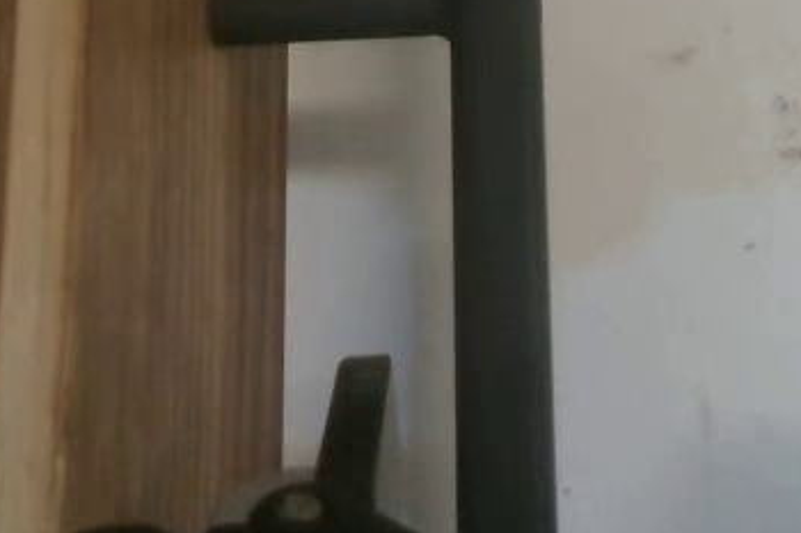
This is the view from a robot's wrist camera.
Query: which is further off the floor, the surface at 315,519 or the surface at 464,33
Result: The surface at 315,519 is higher.
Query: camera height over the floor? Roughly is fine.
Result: The camera is at 280 mm.
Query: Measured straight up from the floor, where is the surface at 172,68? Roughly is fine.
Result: Its height is 84 mm.
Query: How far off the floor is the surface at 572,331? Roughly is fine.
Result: It's 0 mm up.
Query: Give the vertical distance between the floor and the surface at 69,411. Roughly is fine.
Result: It's 117 mm up.
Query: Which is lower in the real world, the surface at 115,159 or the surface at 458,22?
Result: It's the surface at 458,22.
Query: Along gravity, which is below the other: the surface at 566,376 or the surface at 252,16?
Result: The surface at 566,376 is lower.
